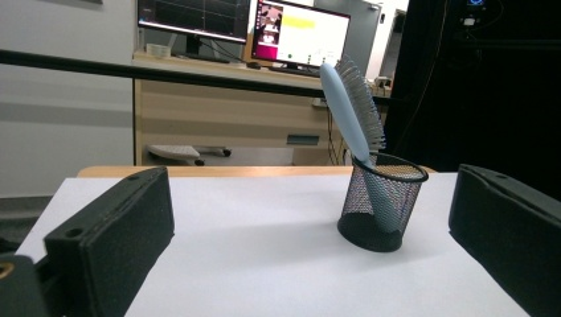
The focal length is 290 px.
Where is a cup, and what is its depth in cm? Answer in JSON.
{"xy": [380, 201], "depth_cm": 32.1}
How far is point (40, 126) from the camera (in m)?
1.175
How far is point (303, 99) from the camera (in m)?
1.621
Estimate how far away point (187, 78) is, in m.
1.066
